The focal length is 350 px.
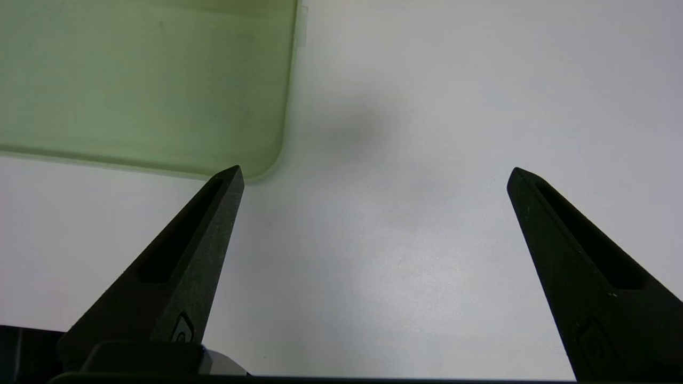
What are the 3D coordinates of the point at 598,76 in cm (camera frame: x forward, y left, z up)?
(26.8, -19.9, 9.2)

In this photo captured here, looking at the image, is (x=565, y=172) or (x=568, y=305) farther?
(x=565, y=172)

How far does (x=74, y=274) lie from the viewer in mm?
283

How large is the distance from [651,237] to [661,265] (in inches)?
0.97

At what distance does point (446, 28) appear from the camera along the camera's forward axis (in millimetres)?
268

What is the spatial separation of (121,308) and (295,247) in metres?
0.215

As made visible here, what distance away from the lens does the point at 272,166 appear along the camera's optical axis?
10.81 inches

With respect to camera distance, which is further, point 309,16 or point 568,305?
point 309,16

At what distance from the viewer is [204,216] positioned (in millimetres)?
93

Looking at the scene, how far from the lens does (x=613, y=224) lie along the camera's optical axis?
0.274 m

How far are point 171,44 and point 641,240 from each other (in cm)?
40.4

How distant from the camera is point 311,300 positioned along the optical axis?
0.922ft

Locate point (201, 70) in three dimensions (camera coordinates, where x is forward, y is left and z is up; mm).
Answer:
(271, 112, 97)

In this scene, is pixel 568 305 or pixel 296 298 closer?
pixel 568 305

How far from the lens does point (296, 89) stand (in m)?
0.272

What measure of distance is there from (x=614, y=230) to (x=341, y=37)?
26.6 centimetres

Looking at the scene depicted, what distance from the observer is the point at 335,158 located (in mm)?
275

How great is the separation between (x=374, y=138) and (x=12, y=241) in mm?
309

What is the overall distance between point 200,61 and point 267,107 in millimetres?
64

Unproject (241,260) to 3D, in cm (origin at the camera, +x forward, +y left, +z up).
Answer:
(28.0, 8.3, -5.3)

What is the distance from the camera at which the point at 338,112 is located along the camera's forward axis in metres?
0.273
